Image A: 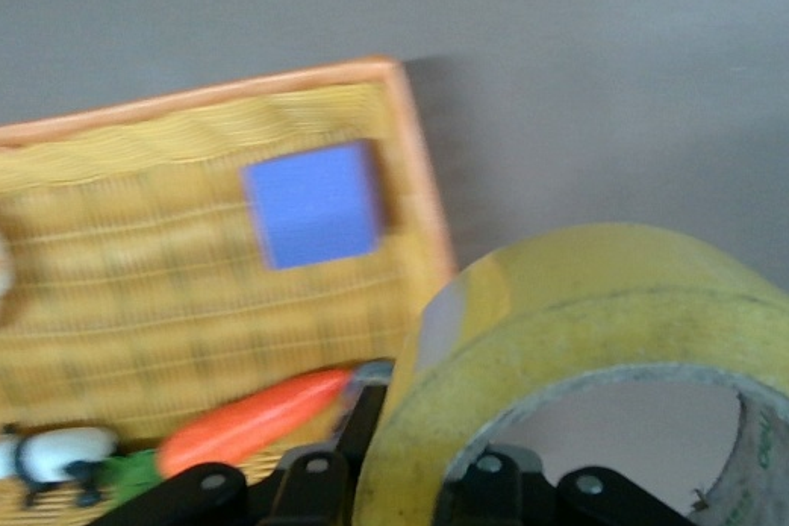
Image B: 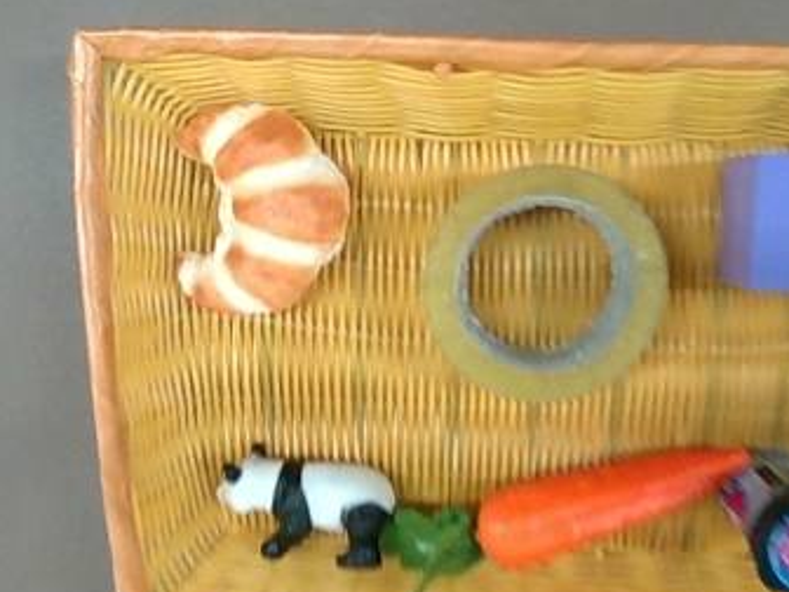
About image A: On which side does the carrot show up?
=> left
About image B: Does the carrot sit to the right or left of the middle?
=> right
